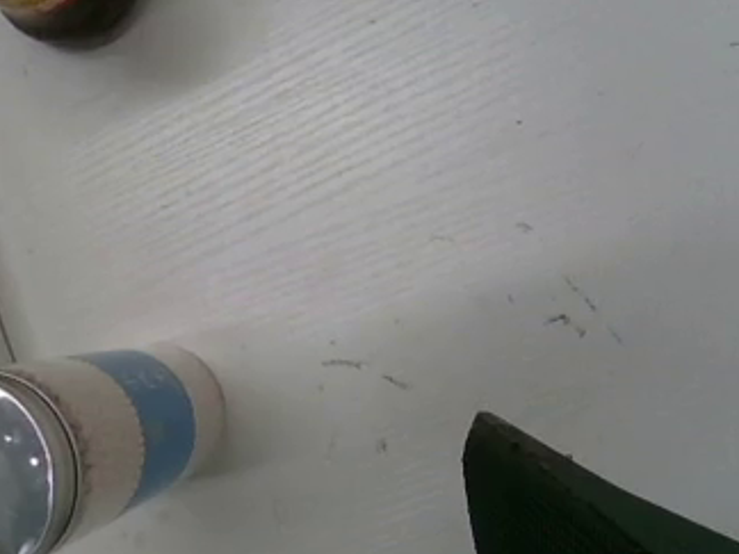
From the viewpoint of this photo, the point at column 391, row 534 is 35.9 cm away.
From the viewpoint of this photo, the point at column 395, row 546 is 35.8 cm away.
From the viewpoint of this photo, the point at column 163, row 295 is 37.3 cm away.
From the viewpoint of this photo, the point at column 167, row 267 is 37.3 cm away.
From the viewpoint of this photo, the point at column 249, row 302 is 36.8 cm away.
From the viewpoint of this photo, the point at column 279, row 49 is 37.0 cm away.
